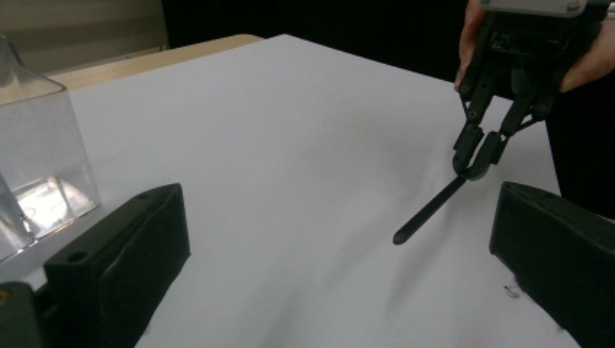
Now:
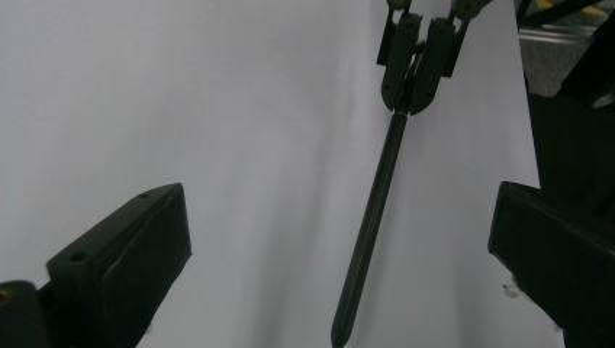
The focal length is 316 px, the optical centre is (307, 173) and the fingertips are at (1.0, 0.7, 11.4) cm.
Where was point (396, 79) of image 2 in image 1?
[463, 153]
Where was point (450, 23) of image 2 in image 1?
[499, 136]
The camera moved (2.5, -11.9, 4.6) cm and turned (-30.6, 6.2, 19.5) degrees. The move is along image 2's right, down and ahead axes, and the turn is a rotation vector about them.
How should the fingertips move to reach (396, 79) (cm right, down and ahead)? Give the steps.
In image 1: (463, 153)
Lens distortion: small
Corrected for the turn = (463, 153) rotated by (30.6, -6.2, -19.5) degrees = (405, -94)
Shift in y = -94 - 79 = -173 px
Pixels from centre = -94 - 173 = -267 px
Depth = (focal length * move down - pixels from centre * move ahead) / shift = (316 * (-11.9) - (-267) * 4.6) / (-173) = (-3760.4 - (-1228.2)) / (-173) = -2532.2 / (-173) = 14.6 cm
Right of the camera = (x - centre x) * depth / focal length = (396 - 307) * 14.6 / 316 = 4.1 cm
Down from the camera = (y - centre y) * depth / focal length = (79 - 173) * 14.6 / 316 = -4.3 cm
Offset = (right, down, depth) - fingertips = (4.1, -4.3, 14.6) - (1.0, 0.7, 11.4) = (3.1, -5.0, 3.2) cm
Between the fingers? no
